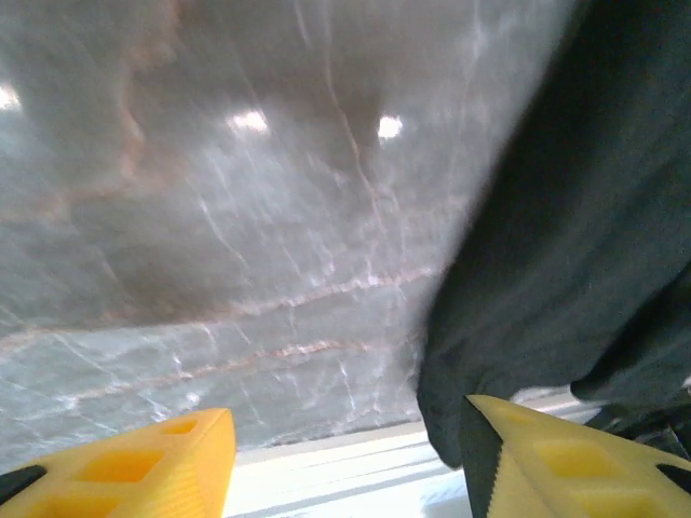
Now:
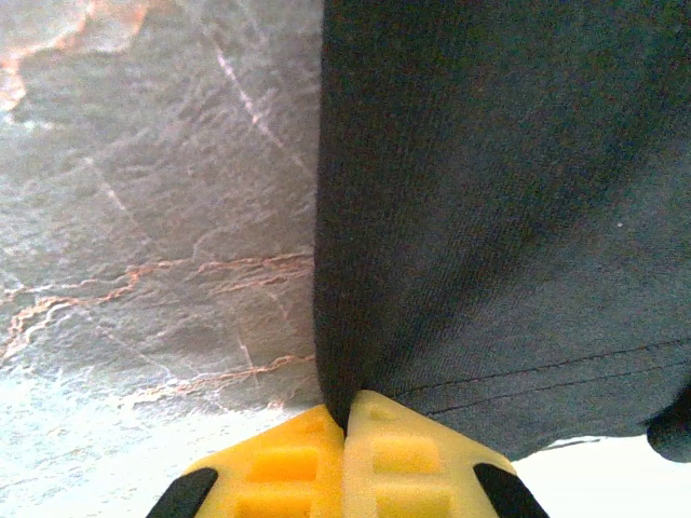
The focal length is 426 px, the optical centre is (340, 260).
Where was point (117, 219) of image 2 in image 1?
[106, 283]
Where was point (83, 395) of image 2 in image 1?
[38, 394]
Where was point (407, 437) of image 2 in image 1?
moved
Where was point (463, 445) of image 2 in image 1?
on the gripper
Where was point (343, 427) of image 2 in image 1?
on the gripper
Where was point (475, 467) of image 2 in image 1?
on the gripper
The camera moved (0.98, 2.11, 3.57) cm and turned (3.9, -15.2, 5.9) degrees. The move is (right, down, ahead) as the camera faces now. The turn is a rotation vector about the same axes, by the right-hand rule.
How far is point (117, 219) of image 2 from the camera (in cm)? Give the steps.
Same point in image 1: (106, 283)
Lens distortion: small
Corrected for the turn = (106, 283) rotated by (-3.9, 15.2, -5.9) degrees = (240, 325)
Shift in x = 240 - 117 = 123 px
Pixels from centre = 240 - 340 = -100 px
Depth = (focal length × move right - pixels from centre × move ahead) / shift = (426 × 0.98 - (-100) × 3.57) / 123 = (417.48 - (-357)) / 123 = 774.48 / 123 = 6.3 cm
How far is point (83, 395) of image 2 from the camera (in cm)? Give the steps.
Same point in image 1: (38, 394)
Lens distortion: small
Corrected for the turn = (38, 394) rotated by (-3.9, 15.2, -5.9) degrees = (193, 429)
Shift in x = 193 - 83 = 110 px
Pixels from centre = 193 - 340 = -147 px
Depth = (focal length × move right - pixels from centre × move ahead) / shift = (426 × 0.98 - (-147) × 3.57) / 110 = (417.48 - (-524.79)) / 110 = 942.27 / 110 = 8.6 cm
